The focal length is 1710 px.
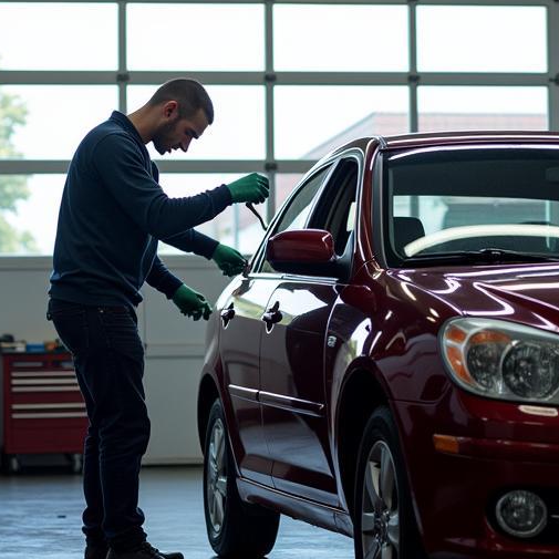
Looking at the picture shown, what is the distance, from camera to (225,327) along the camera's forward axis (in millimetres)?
6546

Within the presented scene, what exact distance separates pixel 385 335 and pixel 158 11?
33.4ft

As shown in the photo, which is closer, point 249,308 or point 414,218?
point 414,218

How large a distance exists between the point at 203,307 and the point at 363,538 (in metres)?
2.13

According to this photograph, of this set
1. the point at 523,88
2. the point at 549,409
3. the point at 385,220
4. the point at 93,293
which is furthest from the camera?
the point at 523,88

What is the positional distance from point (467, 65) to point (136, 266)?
9.03m

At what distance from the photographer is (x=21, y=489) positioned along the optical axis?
11.6 m

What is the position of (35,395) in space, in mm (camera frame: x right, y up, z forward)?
(-1922, -918, 13454)

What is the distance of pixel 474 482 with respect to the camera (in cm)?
414

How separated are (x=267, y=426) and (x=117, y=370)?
23.5 inches

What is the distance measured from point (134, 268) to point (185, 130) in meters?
0.56

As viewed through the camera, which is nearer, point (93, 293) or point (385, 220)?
point (385, 220)

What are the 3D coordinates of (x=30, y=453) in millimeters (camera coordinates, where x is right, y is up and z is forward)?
(-1962, -1369, 13427)

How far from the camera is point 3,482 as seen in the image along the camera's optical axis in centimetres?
1251

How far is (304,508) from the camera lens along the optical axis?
557 cm

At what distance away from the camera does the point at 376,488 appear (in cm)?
471

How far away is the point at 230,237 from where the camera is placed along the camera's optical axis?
1458cm

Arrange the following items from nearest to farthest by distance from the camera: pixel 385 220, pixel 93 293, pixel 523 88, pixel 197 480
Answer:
pixel 385 220 < pixel 93 293 < pixel 197 480 < pixel 523 88

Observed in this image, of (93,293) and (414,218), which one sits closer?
(414,218)

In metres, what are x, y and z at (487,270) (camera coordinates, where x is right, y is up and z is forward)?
(0.57, 0.02, 4.69)

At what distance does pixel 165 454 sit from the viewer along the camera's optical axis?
14.2 meters

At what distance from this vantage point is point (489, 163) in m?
5.35

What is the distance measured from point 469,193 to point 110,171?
1.42 m
